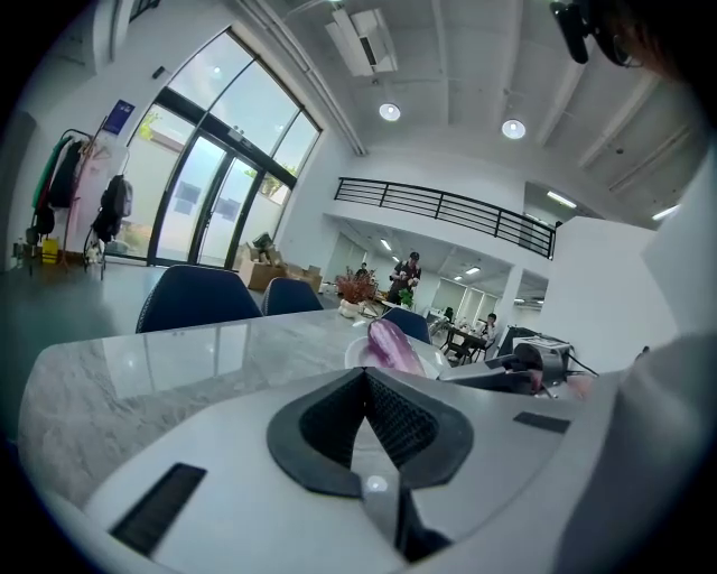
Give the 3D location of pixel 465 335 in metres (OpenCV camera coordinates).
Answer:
(1.607, 0.790, 2.298)

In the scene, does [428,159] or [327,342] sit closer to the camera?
[327,342]

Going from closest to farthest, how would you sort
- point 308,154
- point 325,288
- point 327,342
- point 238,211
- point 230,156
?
point 327,342
point 230,156
point 238,211
point 308,154
point 325,288

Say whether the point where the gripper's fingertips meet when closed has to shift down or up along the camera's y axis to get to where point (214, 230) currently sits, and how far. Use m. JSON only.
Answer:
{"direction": "up", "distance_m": 1.086}

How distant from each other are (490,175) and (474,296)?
4839mm

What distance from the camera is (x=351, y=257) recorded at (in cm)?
703.1

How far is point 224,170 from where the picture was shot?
2260 millimetres

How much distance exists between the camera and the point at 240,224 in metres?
2.98

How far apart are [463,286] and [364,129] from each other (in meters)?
7.08

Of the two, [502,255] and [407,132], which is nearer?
[502,255]

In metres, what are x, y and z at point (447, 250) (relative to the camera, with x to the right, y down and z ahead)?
(2.564, -1.004, 4.630)

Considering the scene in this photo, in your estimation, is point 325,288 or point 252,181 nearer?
point 252,181

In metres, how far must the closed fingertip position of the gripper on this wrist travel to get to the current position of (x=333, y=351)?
0.41

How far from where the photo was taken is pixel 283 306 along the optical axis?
73.8 centimetres

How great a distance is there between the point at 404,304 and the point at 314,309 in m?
1.80

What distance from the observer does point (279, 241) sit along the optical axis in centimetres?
377.0

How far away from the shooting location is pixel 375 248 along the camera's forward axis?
7309 mm

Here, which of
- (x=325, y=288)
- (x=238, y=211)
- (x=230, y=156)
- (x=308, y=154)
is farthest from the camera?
(x=325, y=288)

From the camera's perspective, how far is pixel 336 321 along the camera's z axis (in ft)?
2.51

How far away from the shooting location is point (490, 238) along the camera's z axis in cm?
316.7

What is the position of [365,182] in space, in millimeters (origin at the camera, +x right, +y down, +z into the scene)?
(146, -3014, 4529)

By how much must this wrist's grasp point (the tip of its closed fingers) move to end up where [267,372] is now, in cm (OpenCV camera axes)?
(-19.5, 12.3, 18.0)

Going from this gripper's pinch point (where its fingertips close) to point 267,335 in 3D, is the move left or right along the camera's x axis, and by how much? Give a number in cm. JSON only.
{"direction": "left", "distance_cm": 26.7}

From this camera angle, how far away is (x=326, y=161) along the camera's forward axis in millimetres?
4057

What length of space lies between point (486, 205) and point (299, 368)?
483.6 centimetres

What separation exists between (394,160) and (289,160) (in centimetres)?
293.7

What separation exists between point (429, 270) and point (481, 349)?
4755 millimetres
